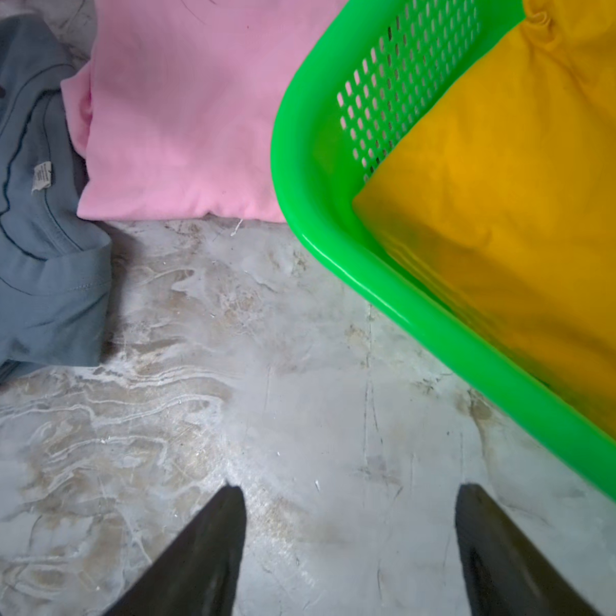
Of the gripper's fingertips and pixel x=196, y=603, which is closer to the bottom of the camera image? pixel x=196, y=603
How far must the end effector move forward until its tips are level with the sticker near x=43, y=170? 0.230 m
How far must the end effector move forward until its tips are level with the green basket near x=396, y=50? 0.169 m
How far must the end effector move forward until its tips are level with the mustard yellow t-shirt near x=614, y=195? 0.154 m
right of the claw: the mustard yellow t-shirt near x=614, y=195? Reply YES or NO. YES
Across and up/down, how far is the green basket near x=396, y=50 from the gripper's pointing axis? right by 0.022 m, up by 0.121 m
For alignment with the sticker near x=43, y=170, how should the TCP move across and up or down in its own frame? left by 0.253 m, up by 0.055 m
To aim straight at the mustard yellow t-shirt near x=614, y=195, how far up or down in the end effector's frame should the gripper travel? up by 0.050 m
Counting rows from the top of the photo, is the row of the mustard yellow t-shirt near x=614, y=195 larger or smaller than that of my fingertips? smaller
